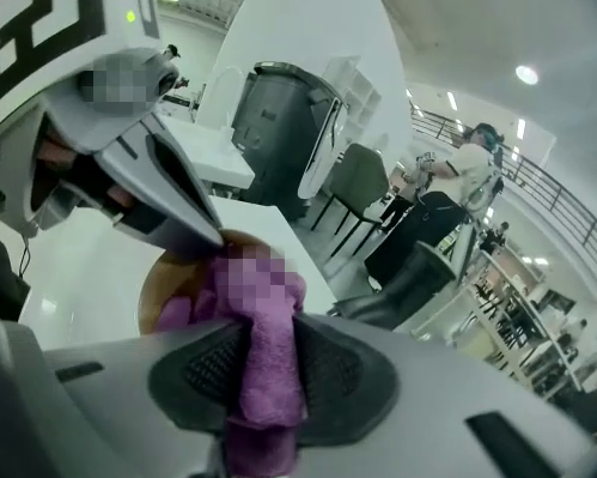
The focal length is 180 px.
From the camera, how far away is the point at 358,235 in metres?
2.101

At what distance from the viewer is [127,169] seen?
0.050 m

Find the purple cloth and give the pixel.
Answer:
[266, 357]

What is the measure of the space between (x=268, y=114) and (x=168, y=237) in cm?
108.6

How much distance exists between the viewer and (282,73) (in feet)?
2.541

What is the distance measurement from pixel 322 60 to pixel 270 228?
8.223 ft

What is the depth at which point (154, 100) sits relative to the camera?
6.9 centimetres

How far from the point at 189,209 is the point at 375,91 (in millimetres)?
3254

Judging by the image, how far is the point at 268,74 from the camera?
83.7 centimetres

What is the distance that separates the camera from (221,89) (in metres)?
0.901

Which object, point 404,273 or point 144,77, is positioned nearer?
point 144,77

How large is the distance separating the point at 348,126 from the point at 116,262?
2.902m

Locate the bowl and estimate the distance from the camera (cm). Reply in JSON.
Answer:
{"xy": [153, 291], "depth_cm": 10.2}

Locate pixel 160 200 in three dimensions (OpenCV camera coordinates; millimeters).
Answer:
(-63, -17, 67)

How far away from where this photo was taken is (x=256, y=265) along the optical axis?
0.394 feet

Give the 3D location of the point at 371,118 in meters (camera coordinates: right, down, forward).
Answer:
(1.219, -1.885, 2.453)

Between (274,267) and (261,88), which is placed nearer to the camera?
(274,267)

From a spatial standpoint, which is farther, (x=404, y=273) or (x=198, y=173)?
(x=198, y=173)

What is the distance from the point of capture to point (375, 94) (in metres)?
2.184
